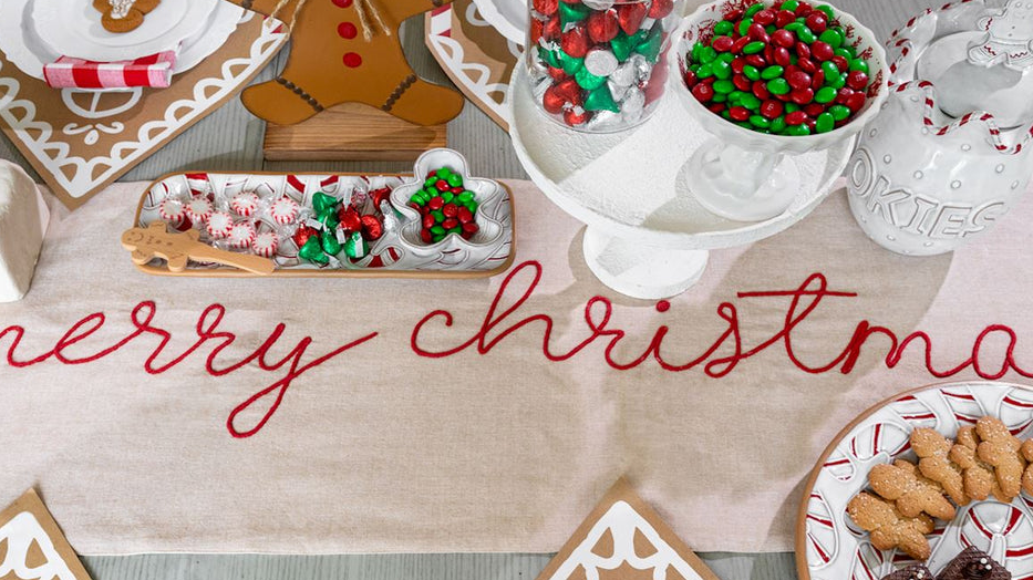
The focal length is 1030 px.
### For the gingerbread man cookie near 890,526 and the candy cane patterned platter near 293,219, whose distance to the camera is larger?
The candy cane patterned platter

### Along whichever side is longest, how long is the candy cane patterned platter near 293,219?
32.4 cm

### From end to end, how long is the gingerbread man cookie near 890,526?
6.9 cm

